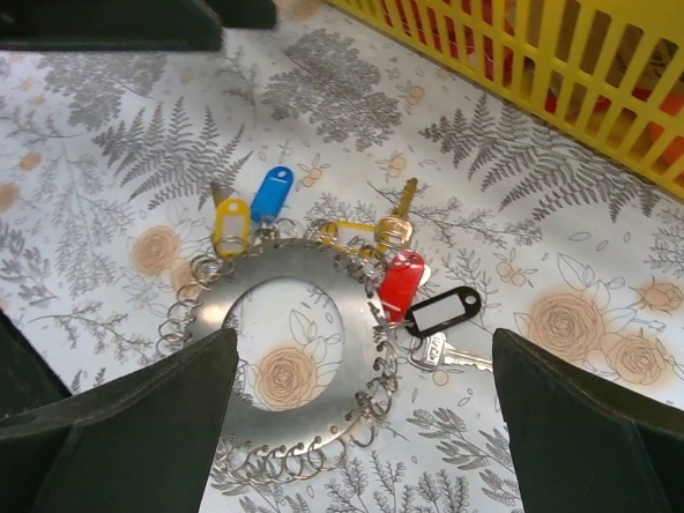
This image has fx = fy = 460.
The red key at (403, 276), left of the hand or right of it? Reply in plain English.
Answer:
To center on the red key at (403, 276), the arm must translate right.
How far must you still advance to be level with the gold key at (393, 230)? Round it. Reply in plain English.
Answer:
The forward distance from the fingertips along the approach axis to the gold key at (393, 230) is 0.14 metres.
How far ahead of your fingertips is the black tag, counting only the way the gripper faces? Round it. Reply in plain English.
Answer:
Counting only the direction the gripper points, the black tag is ahead of the jaw tips by 0.09 metres.
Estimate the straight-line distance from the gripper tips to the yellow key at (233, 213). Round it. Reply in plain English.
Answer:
From the end effector fingertips to the yellow key at (233, 213) it is 0.18 metres.
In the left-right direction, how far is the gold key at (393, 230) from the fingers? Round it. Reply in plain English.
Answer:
The lateral move that lines the hand up with the gold key at (393, 230) is 0.02 metres to the right.
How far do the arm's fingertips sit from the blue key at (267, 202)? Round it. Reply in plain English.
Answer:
The blue key at (267, 202) lies roughly 0.20 metres from the fingertips.
